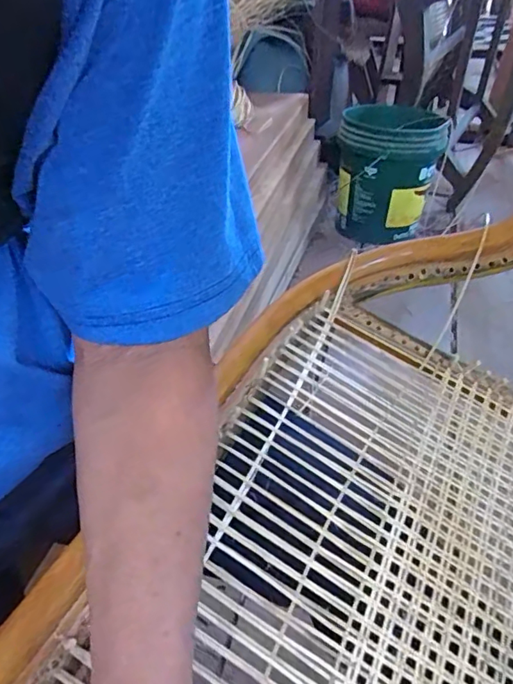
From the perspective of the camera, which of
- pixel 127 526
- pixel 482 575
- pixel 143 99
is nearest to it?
pixel 143 99

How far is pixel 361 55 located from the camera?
2.24 m

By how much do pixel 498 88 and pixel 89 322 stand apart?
2.47 m

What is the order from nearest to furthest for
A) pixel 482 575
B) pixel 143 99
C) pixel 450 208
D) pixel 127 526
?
pixel 143 99
pixel 127 526
pixel 482 575
pixel 450 208

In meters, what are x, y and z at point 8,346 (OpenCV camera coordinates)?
(-0.132, 0.002, 0.271)

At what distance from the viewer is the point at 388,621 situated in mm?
332

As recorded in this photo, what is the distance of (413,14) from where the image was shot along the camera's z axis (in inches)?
59.11

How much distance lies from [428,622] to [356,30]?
2.45 m

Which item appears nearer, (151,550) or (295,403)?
(151,550)

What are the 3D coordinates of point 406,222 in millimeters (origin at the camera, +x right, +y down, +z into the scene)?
(447, -353, 1508)

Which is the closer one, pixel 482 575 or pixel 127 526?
pixel 127 526

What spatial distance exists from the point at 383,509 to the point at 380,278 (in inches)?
9.81

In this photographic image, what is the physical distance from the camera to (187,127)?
237 millimetres

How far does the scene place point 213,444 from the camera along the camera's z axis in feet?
0.92

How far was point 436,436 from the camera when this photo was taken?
1.459 ft

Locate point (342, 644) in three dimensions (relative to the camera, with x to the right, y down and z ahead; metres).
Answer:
(0.053, 0.188, 0.316)

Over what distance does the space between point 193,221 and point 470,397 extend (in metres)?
0.34

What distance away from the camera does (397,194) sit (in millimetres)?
1469

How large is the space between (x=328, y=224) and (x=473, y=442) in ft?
4.27

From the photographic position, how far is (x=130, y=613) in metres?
0.22

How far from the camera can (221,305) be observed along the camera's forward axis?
28.8cm

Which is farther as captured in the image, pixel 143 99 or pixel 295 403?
pixel 295 403

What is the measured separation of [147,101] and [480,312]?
1226 millimetres
